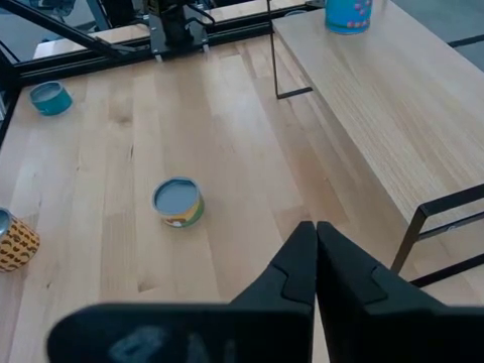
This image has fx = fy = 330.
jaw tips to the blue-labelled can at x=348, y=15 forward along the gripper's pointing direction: 40 cm
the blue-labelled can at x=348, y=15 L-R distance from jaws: right 8 cm
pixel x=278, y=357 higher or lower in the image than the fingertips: lower
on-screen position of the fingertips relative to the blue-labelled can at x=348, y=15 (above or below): below
